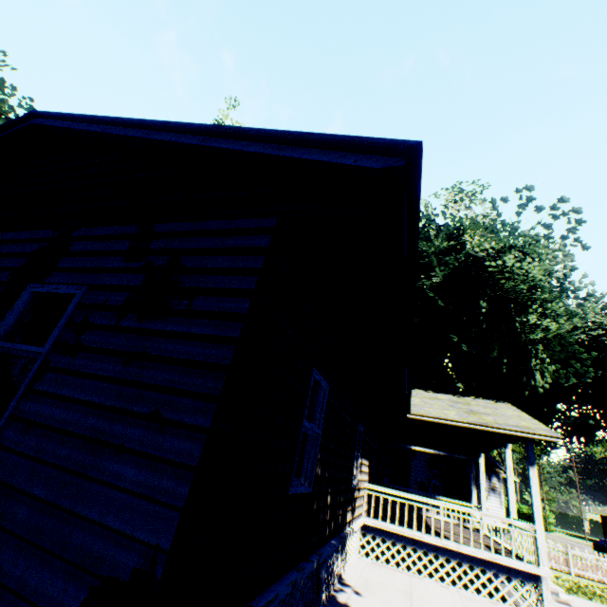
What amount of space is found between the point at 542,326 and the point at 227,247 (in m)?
16.1

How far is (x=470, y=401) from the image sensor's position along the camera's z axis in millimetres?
13773

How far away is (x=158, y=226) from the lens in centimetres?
358

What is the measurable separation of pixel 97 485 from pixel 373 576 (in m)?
9.06

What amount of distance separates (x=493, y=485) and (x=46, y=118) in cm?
3307

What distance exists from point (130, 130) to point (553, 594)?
1675cm

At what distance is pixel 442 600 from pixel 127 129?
462 inches

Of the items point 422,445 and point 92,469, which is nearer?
point 92,469

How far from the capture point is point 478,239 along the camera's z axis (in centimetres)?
1628

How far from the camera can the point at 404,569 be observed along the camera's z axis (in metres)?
9.01

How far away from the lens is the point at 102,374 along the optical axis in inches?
106

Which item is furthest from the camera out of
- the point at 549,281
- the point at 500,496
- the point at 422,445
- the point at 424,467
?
the point at 500,496

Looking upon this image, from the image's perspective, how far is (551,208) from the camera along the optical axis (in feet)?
61.4

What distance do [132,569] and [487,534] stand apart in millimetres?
17521

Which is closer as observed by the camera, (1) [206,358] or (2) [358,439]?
(1) [206,358]

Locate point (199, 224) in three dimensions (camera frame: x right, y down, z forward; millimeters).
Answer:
(-1155, -881, 3375)

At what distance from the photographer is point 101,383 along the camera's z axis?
2.65 metres

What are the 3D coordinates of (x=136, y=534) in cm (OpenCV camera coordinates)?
(-108, 149, 196)

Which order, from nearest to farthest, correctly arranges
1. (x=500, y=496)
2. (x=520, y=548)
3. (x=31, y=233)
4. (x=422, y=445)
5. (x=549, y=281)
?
(x=31, y=233), (x=520, y=548), (x=549, y=281), (x=422, y=445), (x=500, y=496)

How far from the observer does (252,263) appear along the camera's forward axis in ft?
9.36

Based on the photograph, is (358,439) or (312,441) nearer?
(312,441)

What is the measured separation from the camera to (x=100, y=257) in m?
3.61

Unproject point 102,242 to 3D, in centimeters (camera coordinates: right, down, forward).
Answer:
(-248, -76, 375)
